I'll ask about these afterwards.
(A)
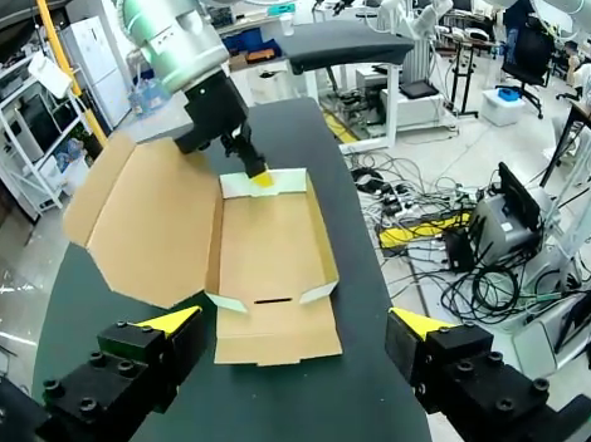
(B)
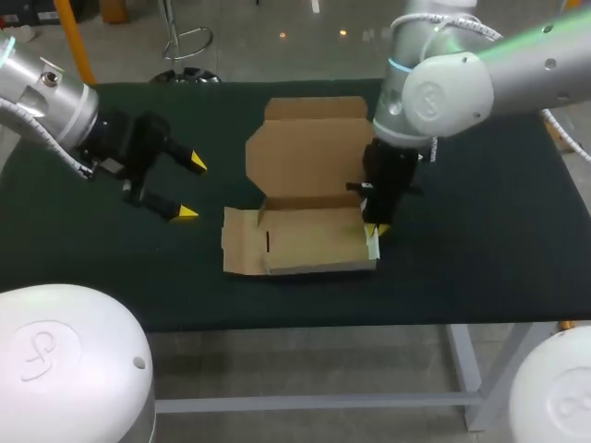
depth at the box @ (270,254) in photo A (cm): 36
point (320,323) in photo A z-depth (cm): 28
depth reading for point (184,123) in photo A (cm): 262
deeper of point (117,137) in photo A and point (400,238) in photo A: point (400,238) in photo A
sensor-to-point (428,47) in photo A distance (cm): 144
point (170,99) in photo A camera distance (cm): 336
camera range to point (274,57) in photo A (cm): 363
